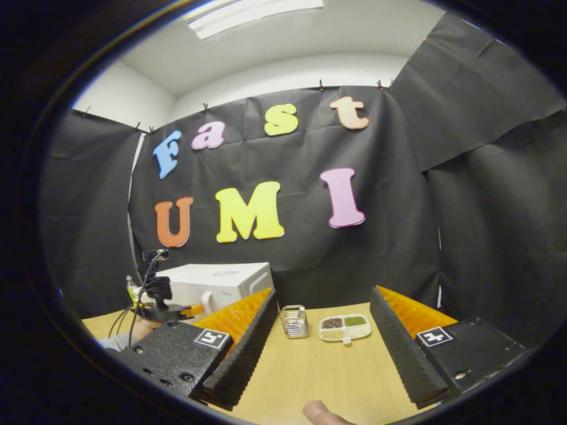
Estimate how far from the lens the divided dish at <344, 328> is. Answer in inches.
~19.0 inches
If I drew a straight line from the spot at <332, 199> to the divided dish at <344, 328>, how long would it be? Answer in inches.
~23.9 inches
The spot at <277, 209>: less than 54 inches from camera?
yes
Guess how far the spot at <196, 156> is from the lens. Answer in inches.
~40.9 inches
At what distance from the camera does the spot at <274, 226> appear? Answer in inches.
~35.1 inches
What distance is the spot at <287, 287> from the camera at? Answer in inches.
~32.7 inches
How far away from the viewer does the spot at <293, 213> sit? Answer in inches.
~34.6 inches
